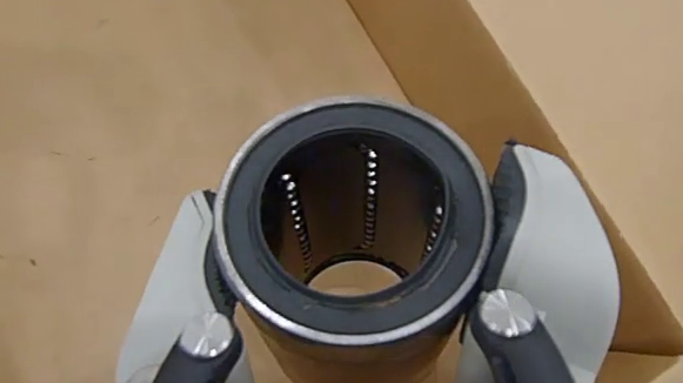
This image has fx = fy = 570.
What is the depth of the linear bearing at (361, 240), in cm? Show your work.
Real size ≈ 5.1 cm
Opposite edges: (249, 316), (479, 162)
Size in pixels = √((479 - 249)² + (316 - 162)²) = 277 px
Depth = focal length × real size / size in pixels = 570 × 5.1 / 277 = 10.5 cm
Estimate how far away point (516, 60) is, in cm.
16.5
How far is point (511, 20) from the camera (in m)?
0.17
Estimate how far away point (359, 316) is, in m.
0.10
